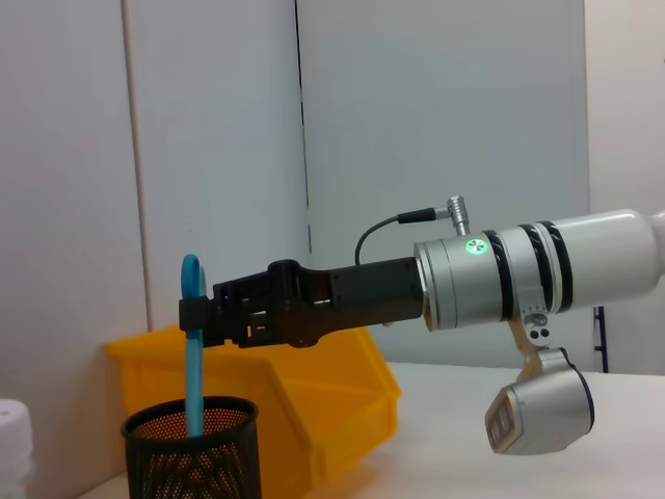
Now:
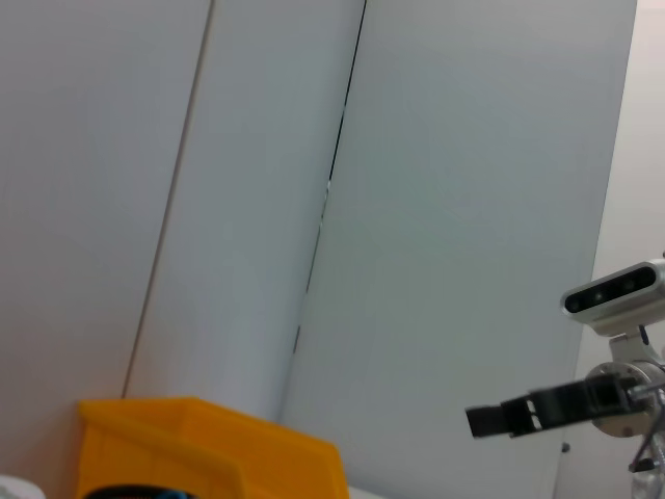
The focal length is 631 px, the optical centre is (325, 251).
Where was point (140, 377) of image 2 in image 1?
[160, 307]
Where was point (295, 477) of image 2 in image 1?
[332, 362]
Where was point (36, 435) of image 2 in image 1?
[73, 382]
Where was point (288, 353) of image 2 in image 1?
[304, 254]
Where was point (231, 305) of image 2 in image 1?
[232, 219]
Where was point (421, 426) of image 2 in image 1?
hidden
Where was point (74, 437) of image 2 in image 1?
[111, 376]
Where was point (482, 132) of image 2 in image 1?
out of view
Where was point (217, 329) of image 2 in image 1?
[225, 245]
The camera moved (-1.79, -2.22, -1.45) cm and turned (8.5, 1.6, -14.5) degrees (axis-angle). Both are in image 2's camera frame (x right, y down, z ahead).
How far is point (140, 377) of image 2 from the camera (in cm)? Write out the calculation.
In image 1: (160, 307)
Lens distortion: small
Corrected for the turn = (160, 307) rotated by (-8.5, -1.6, 14.5) degrees = (117, 356)
Parallax in x = 117 − 140 = -23 px
Pixels from centre = 117 − 325 = -208 px
Depth = (focal length × move right − pixels from centre × move ahead) ÷ parallax = (631 × (-1.79) − (-208) × (-1.45)) ÷ (-23) = (-1129.49 − 301.6) ÷ (-23) = -1431.09 ÷ (-23) = 62.2 cm
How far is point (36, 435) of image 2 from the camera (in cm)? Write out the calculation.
In image 1: (73, 382)
Lens distortion: small
Corrected for the turn = (73, 382) rotated by (-8.5, -1.6, 14.5) degrees = (5, 410)
Parallax in x = 5 − 36 = -31 px
Pixels from centre = 5 − 325 = -320 px
Depth = (focal length × move right − pixels from centre × move ahead) ÷ parallax = (631 × (-1.79) − (-320) × (-1.45)) ÷ (-31) = (-1129.49 − 464) ÷ (-31) = -1593.49 ÷ (-31) = 51.4 cm
